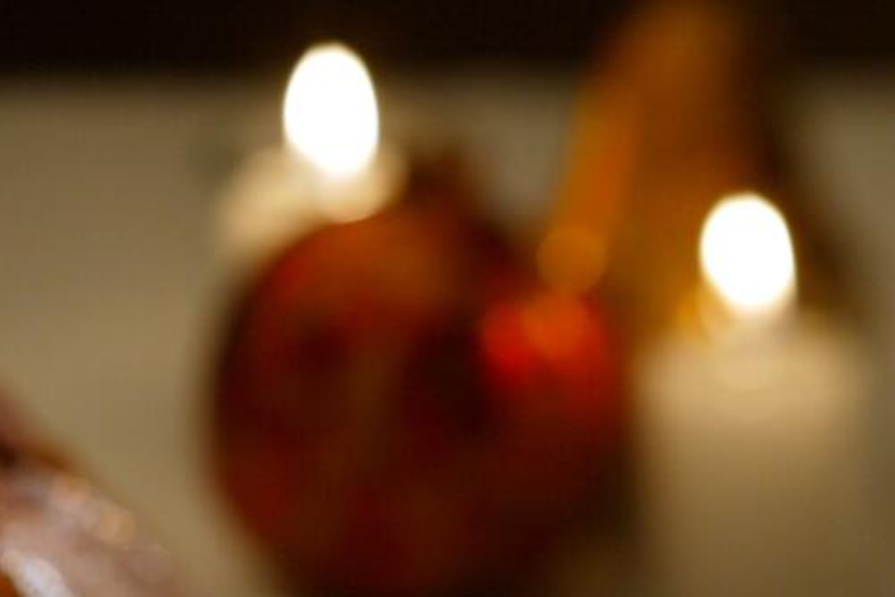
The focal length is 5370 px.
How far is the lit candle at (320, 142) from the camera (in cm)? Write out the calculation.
Edge pixels: (218, 243), (403, 159)
Real size ≈ 4.5 cm
Apparent size = √((403 − 218)² + (243 − 159)²) = 203 px
Distance = focal length × real size ÷ apparent size = 5370 × 4.5 ÷ 203 = 119.0 cm
